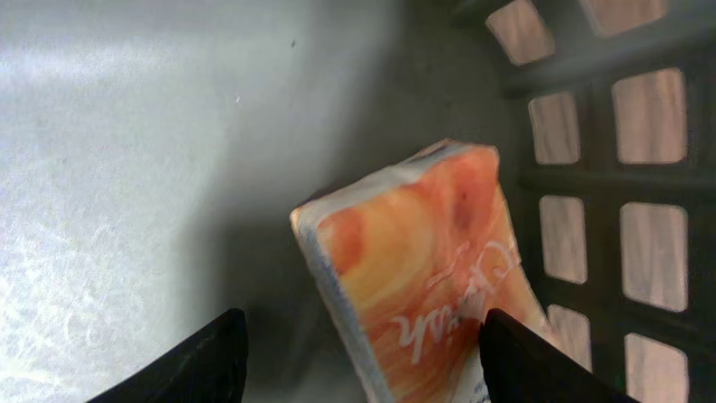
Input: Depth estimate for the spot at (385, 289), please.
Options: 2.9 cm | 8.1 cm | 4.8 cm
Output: 8.1 cm
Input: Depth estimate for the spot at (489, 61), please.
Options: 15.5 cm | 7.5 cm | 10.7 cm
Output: 10.7 cm
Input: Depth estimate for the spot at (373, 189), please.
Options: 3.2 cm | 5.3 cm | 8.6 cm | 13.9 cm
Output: 8.6 cm
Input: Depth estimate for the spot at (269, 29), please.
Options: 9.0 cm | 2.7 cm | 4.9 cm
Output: 9.0 cm
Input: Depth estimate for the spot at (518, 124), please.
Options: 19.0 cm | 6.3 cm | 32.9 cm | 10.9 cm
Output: 10.9 cm
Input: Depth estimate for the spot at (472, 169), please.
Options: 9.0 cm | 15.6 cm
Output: 9.0 cm
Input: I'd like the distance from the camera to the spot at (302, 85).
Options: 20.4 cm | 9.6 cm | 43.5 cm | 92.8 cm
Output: 9.6 cm
